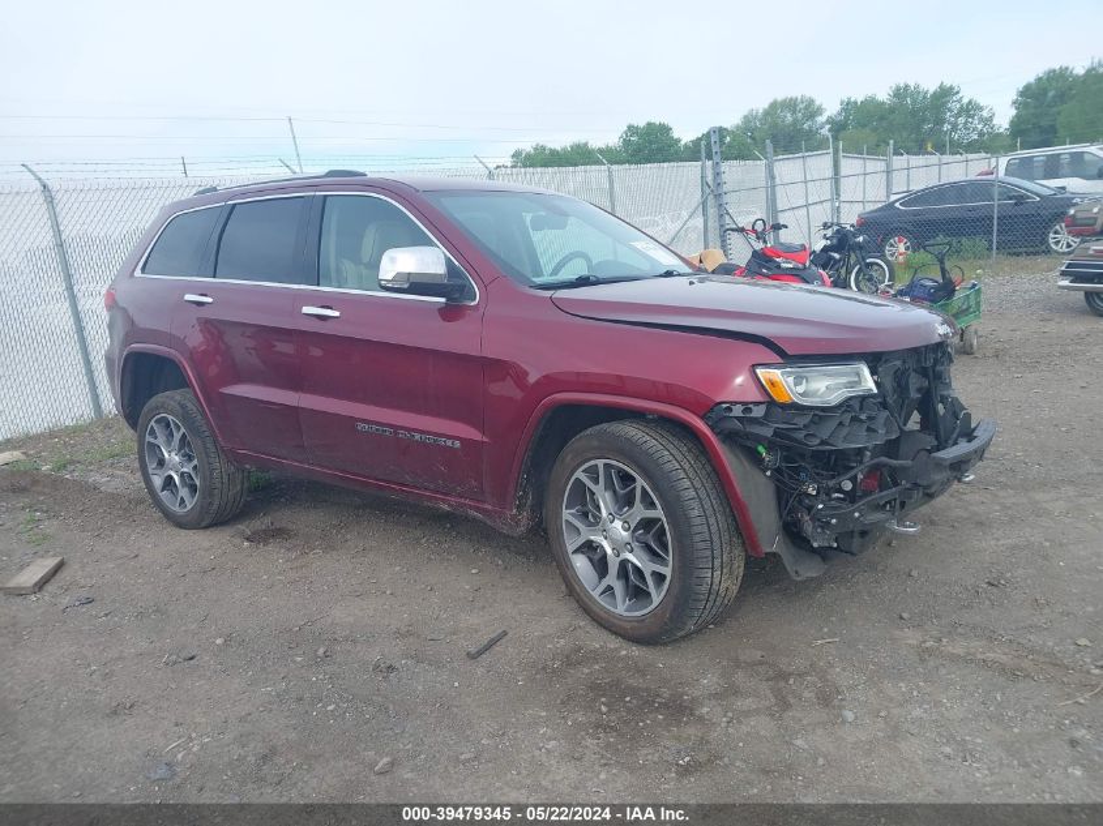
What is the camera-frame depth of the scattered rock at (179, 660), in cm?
375.0
